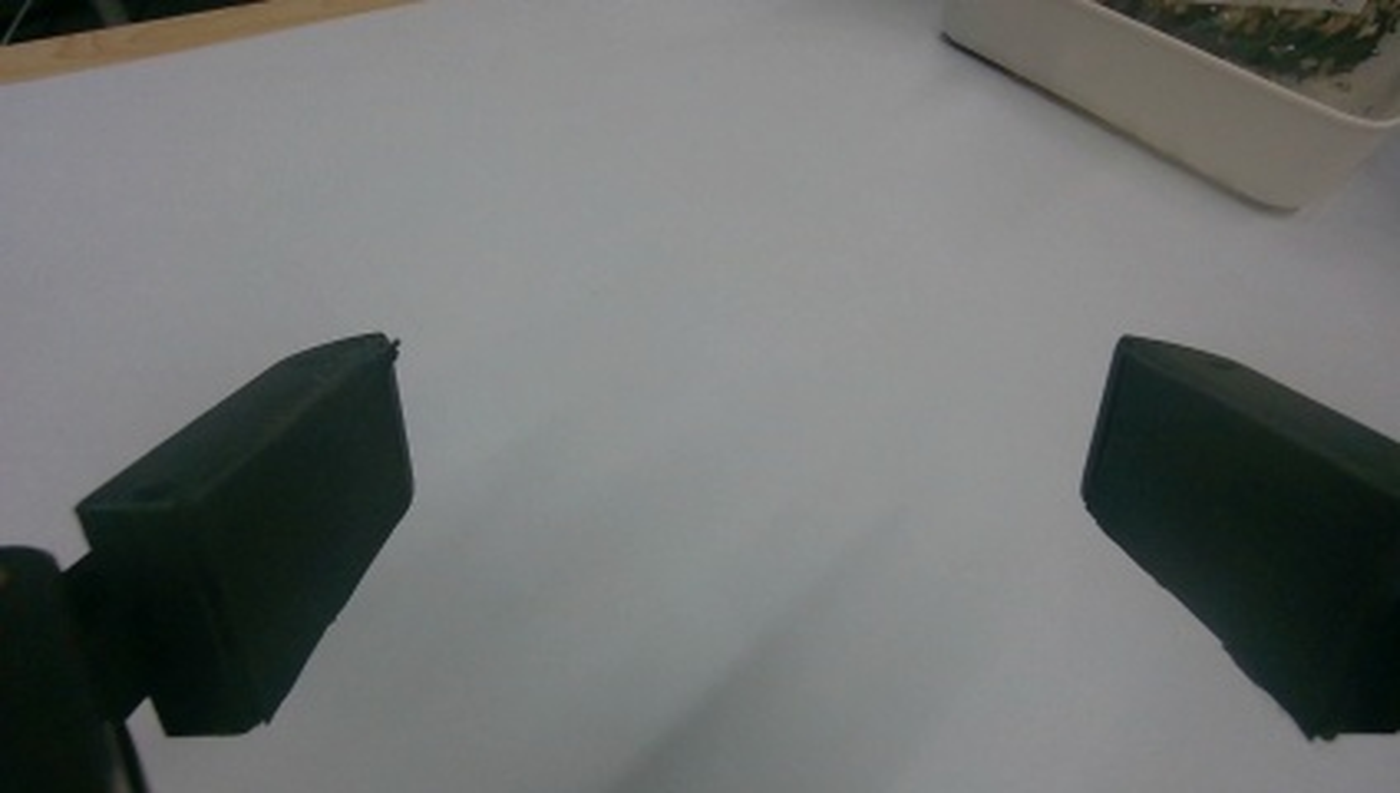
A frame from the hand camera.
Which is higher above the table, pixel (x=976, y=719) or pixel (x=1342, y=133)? pixel (x=1342, y=133)
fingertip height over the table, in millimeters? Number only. 87
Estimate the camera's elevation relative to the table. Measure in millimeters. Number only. 165
